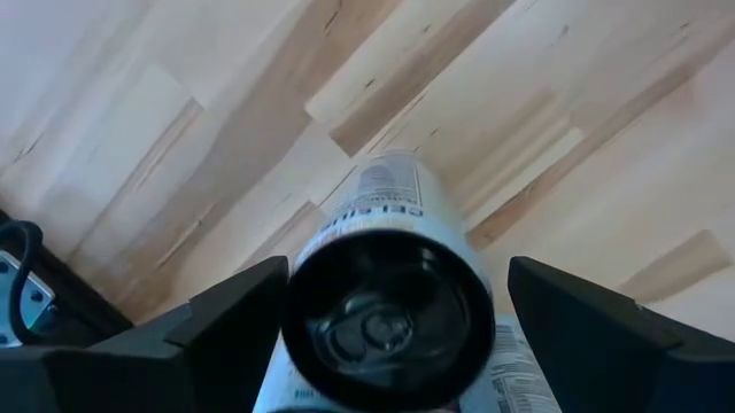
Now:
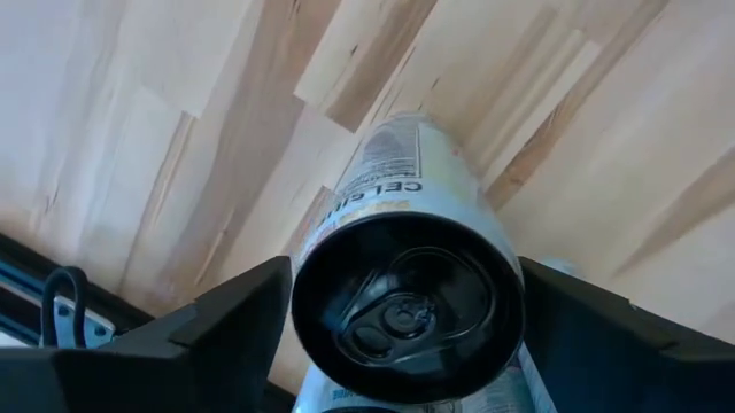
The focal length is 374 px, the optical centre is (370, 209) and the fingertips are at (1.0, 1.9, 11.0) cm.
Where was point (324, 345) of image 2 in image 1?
[302, 345]
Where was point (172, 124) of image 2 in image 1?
[178, 106]
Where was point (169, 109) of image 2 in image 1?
[180, 91]
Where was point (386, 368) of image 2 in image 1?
[357, 374]
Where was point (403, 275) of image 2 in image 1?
[390, 289]
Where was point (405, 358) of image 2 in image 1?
[377, 367]
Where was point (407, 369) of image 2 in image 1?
[376, 378]
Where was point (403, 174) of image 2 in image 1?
[406, 200]
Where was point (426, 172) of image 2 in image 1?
[425, 203]
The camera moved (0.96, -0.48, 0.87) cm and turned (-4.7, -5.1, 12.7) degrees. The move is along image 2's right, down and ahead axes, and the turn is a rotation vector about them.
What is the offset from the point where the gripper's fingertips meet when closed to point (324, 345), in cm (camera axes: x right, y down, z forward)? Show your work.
Same point in image 1: (302, 345)
Lens distortion: small
Corrected for the turn = (302, 345) rotated by (4.7, 5.1, -12.7) degrees = (364, 318)
Shift in x = 364 - 324 = 40 px
Pixels from centre = 364 - 370 = -6 px
Depth = (focal length · move right - pixels from centre · move ahead) / shift = (374 · 0.96 - (-6) · 0.87) / 40 = (359.04 - (-5.22)) / 40 = 364.26 / 40 = 9.1 cm
Right of the camera = (x - centre x) · depth / focal length = (324 - 370) · 9.1 / 374 = -1.1 cm
Down from the camera = (y - centre y) · depth / focal length = (345 - 209) · 9.1 / 374 = 3.3 cm
From the fingertips = (right, down, depth) - fingertips = (-1.1, 3.3, 9.1) - (1.0, 1.9, 11.0) = (-2.1, 1.4, -1.9) cm
Between the fingers? maybe
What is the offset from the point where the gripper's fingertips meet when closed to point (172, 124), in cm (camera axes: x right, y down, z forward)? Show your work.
Same point in image 1: (178, 106)
Lens distortion: small
Corrected for the turn = (178, 106) rotated by (4.7, 5.1, -12.7) degrees = (194, 118)
Shift in x = 194 - 172 = 22 px
Pixels from centre = 194 - 370 = -176 px
Depth = (focal length · move right - pixels from centre · move ahead) / shift = (374 · 0.96 - (-176) · 0.87) / 22 = (359.04 - (-153.12)) / 22 = 512.16 / 22 = 23.3 cm
Right of the camera = (x - centre x) · depth / focal length = (172 - 370) · 23.3 / 374 = -12.3 cm
Down from the camera = (y - centre y) · depth / focal length = (124 - 209) · 23.3 / 374 = -5.3 cm
From the fingertips = (right, down, depth) - fingertips = (-12.3, -5.3, 23.3) - (1.0, 1.9, 11.0) = (-13.3, -7.2, 12.3) cm
Between the fingers? no
